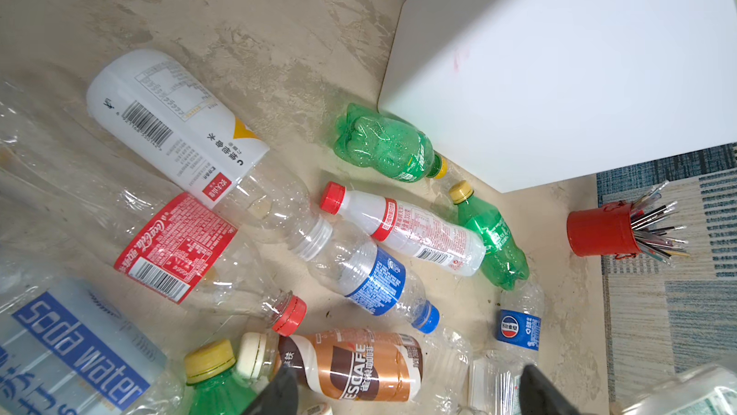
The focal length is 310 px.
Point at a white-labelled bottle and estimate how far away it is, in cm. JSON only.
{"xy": [408, 228], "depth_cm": 33.2}
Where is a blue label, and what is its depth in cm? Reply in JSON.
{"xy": [377, 295], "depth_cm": 29.2}
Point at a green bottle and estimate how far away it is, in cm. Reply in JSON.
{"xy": [506, 266], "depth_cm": 42.7}
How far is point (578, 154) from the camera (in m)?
0.380
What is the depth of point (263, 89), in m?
0.317
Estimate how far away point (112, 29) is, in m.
0.252
